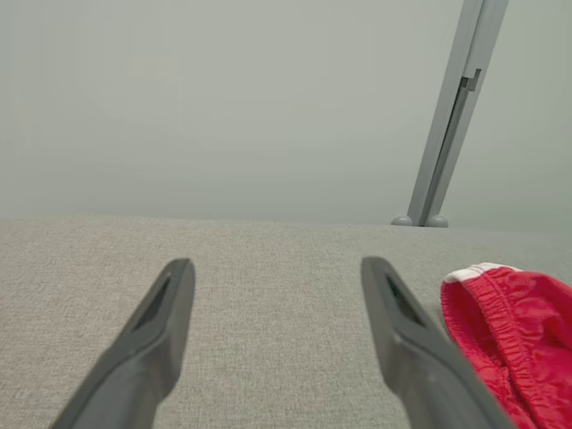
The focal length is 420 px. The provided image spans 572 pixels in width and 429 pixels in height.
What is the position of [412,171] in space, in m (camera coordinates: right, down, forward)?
(0.222, -0.074, 0.741)

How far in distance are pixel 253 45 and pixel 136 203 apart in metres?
0.324

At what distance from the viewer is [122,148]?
680 millimetres

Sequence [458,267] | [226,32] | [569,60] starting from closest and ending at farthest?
[458,267] → [226,32] → [569,60]

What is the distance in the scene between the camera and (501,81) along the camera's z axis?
687 millimetres

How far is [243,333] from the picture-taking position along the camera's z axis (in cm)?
28.4

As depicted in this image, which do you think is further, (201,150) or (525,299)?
(201,150)

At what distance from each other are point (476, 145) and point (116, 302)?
25.75 inches

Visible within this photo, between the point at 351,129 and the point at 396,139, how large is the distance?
0.264 feet

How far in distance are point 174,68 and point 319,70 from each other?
217mm

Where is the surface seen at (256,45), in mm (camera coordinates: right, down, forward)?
(-43, -246, 629)

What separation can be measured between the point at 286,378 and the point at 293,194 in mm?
507

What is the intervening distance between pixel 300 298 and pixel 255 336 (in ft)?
0.184

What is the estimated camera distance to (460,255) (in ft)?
1.358

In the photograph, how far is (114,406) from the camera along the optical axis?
6.9 centimetres

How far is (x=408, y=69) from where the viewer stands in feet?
2.168

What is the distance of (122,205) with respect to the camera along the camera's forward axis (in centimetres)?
72.4

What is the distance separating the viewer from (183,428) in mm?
217

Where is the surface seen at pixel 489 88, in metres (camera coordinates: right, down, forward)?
(0.332, -0.205, 0.691)

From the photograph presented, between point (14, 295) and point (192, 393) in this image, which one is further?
point (14, 295)

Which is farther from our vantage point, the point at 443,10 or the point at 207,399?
the point at 443,10

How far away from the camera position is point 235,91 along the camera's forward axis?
65.5 centimetres

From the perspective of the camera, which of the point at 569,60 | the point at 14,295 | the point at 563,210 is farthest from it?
the point at 563,210
